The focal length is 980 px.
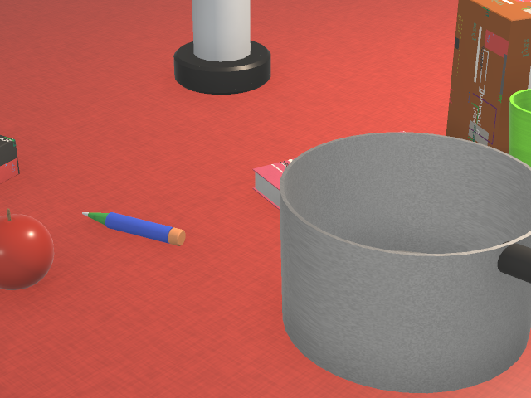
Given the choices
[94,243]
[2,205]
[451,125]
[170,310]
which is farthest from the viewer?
[451,125]

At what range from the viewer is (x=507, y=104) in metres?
0.969

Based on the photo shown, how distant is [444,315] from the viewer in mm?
661

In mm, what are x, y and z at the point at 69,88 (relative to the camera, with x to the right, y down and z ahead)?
(-244, -138, 1219)

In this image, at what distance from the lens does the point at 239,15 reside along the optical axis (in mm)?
1184

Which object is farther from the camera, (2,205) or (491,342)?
(2,205)

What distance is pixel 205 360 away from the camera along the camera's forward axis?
0.728 meters

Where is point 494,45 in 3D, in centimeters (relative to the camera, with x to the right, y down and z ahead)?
(22.4, -15.1, 96.1)

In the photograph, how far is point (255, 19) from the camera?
1.469 meters

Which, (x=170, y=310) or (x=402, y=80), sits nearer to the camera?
(x=170, y=310)

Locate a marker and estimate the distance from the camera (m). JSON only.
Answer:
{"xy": [139, 227], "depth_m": 0.882}

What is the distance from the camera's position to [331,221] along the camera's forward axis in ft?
2.718

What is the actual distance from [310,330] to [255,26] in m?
0.804

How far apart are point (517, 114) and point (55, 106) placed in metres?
0.553

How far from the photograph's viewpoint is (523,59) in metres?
0.951

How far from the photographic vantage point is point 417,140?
81.3cm

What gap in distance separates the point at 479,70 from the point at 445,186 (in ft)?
0.714

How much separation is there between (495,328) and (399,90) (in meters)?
0.573
